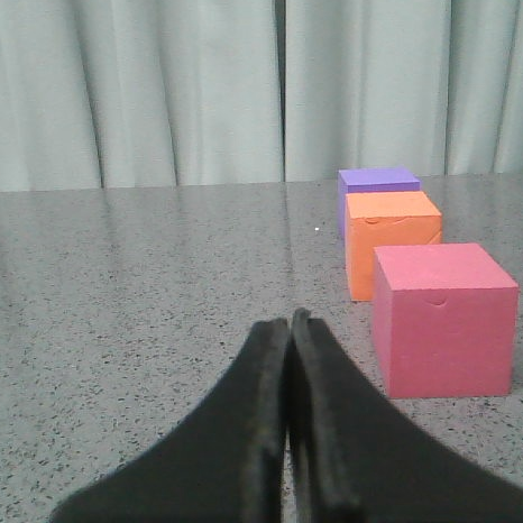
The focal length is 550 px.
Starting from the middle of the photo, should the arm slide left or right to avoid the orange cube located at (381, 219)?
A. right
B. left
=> B
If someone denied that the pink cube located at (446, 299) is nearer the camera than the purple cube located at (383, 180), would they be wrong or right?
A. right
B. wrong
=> B
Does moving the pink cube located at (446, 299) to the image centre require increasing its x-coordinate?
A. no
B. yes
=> A
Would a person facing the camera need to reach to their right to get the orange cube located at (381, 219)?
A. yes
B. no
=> B
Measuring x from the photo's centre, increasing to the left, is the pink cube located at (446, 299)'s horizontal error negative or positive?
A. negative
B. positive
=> A
